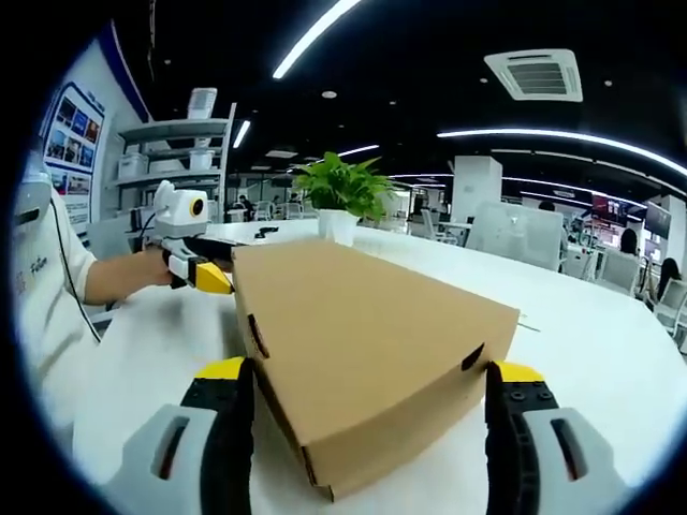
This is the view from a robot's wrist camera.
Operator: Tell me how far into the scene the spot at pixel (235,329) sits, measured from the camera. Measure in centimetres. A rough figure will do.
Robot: 24 cm
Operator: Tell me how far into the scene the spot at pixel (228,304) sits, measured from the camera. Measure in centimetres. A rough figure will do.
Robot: 31 cm
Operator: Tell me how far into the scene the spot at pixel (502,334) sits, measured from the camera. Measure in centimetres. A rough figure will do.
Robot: 11 cm
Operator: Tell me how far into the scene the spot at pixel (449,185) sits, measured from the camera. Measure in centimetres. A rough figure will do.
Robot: 496 cm
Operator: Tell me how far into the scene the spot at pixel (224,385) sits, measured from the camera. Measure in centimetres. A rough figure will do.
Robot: 7 cm
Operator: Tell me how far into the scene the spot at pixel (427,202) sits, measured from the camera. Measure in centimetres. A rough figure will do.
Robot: 528 cm
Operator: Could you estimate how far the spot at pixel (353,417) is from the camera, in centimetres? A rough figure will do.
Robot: 6 cm
